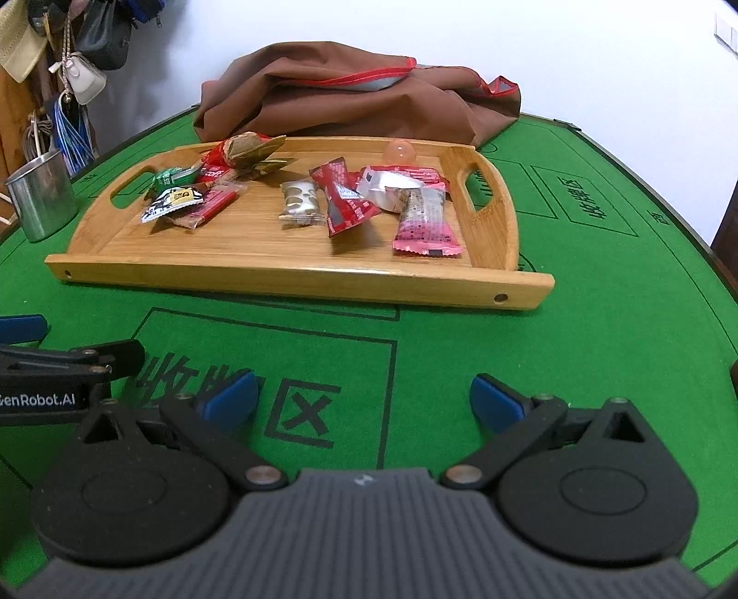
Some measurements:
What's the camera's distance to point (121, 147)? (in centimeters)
It's 51.0 cm away.
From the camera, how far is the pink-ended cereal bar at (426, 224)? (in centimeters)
The depth is 21.8 cm.
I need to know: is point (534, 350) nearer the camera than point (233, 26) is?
Yes.
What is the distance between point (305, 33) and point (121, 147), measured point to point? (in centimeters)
That's roughly 50.3 cm.
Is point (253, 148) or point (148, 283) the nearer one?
It looks like point (148, 283) is nearer.
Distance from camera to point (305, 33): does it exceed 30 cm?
Yes.
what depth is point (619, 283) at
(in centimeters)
22.4 cm, roughly.
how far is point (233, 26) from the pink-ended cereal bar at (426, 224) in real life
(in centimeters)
Best guess: 85.8 cm.
